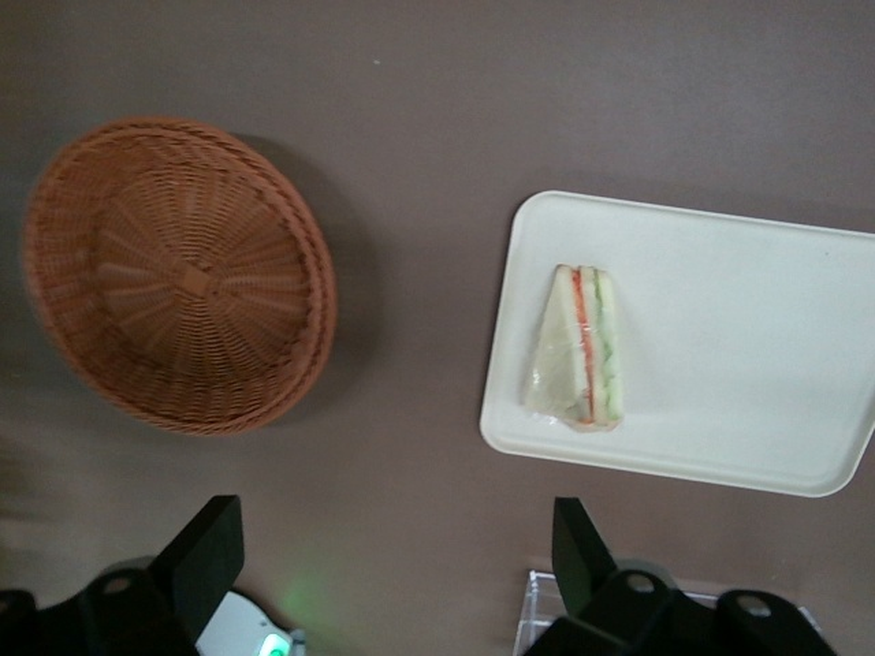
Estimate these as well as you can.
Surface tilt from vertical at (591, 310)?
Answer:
41 degrees.
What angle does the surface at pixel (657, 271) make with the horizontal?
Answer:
0 degrees.
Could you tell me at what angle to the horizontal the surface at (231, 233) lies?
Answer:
1 degree.
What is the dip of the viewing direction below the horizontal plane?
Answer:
71 degrees.
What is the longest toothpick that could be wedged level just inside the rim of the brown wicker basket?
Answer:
27 cm.
